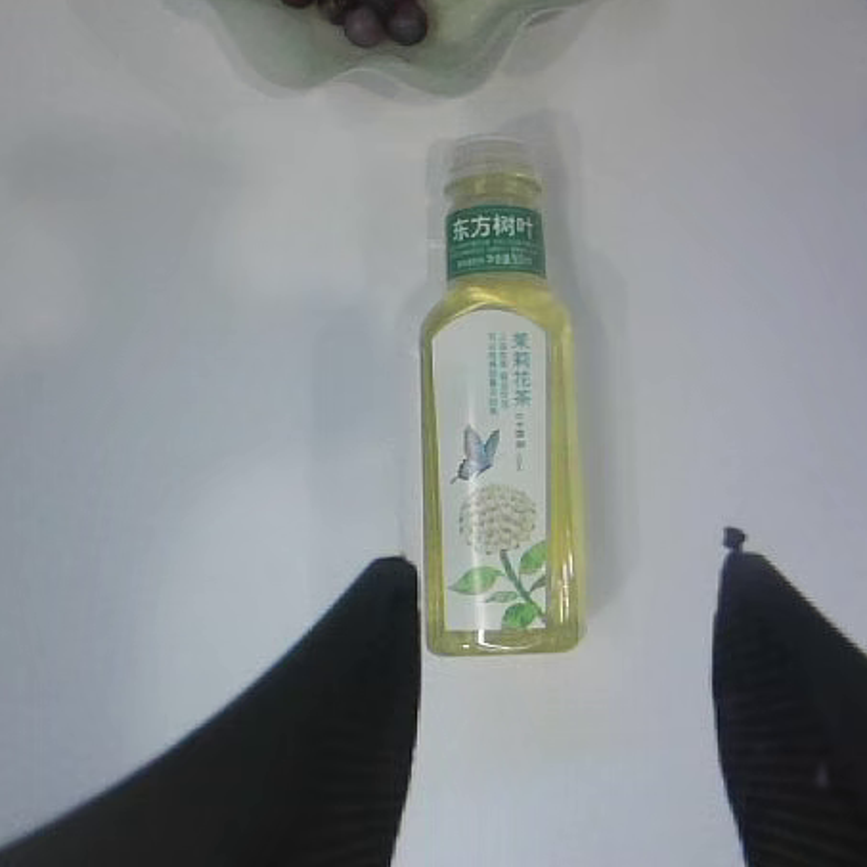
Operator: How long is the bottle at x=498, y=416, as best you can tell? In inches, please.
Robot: 8.0
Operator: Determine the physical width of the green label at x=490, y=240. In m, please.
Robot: 0.037
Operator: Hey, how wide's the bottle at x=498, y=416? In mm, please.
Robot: 58
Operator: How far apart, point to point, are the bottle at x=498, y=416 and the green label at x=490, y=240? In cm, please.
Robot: 7.3
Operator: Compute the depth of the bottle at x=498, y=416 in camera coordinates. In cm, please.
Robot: 35.4
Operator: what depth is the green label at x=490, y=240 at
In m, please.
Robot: 0.375
